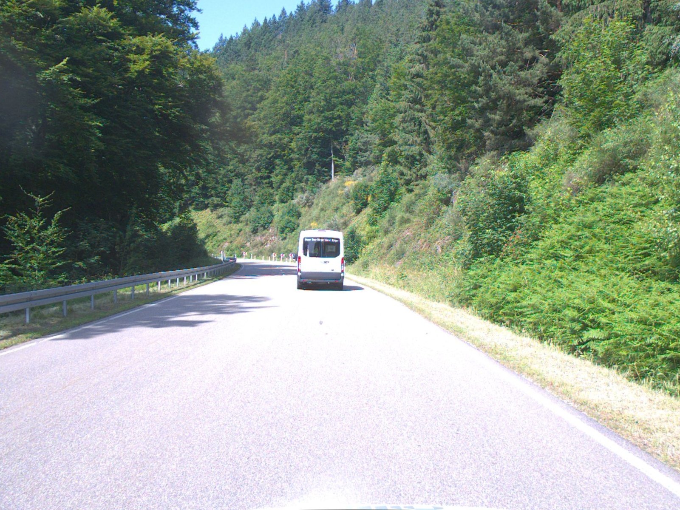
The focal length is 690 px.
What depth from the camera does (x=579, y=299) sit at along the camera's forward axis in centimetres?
1298

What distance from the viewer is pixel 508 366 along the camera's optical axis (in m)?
9.49

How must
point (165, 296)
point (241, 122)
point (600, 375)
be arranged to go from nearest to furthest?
point (600, 375) → point (165, 296) → point (241, 122)

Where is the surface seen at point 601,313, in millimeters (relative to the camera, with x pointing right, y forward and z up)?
(4804, 12549, -1016)

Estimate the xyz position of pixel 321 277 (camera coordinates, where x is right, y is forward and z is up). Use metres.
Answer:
(-0.73, 28.30, -0.88)

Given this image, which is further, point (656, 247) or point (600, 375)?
point (656, 247)

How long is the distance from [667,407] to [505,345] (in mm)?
4508

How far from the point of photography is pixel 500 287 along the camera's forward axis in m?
19.2

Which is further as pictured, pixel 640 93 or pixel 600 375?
pixel 640 93

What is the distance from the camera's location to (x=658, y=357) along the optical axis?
961 cm

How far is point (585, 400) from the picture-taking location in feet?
24.0

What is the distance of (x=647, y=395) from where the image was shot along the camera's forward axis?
7.57 m

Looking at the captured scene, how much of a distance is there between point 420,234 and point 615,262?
122 feet

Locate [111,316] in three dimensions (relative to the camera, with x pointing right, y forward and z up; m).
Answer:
(-5.63, 17.00, -1.44)

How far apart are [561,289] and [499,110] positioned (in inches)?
1187

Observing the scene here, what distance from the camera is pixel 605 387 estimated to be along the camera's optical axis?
310 inches

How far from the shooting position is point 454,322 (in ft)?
51.1

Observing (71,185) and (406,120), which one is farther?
(406,120)

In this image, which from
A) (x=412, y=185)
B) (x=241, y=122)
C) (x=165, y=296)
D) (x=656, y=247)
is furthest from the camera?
(x=412, y=185)

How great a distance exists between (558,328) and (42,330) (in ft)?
33.4

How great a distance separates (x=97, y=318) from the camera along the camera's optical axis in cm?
1626

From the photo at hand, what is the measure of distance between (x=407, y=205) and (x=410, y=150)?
5.68 meters

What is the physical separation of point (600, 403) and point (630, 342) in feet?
12.4
